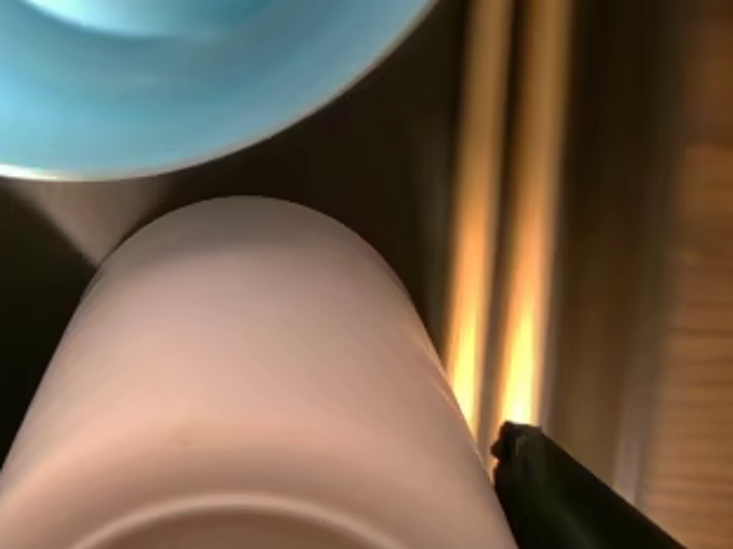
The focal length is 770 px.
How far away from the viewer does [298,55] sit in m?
0.123

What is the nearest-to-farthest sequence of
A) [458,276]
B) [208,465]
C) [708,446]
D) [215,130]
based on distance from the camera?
[208,465], [215,130], [458,276], [708,446]

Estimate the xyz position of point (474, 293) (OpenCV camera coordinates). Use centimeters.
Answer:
(2.0, 0.3, 15.5)

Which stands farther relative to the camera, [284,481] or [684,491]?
[684,491]

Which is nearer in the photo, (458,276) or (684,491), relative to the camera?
(458,276)

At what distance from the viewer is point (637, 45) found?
158 millimetres

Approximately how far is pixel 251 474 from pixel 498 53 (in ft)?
0.360

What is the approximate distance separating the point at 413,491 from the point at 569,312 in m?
0.099

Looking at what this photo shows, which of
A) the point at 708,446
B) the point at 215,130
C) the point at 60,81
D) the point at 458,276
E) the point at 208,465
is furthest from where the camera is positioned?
the point at 708,446

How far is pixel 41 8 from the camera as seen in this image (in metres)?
0.139

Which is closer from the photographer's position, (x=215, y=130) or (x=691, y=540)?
(x=215, y=130)

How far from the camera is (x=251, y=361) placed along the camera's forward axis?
3.10 inches

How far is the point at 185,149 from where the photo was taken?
0.346 ft

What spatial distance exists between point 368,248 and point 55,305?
6.5cm

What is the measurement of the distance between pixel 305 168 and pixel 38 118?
0.054 m

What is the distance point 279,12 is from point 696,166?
8.8 centimetres

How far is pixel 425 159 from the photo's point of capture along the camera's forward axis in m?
0.155

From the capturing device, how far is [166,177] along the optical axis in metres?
0.150

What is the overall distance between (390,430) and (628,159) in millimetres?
105

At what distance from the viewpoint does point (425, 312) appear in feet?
0.520

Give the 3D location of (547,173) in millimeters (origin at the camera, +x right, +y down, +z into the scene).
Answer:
(34, -20, 157)

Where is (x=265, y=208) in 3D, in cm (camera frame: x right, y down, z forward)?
(-1.9, -1.2, 14.3)

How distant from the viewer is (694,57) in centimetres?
16.0
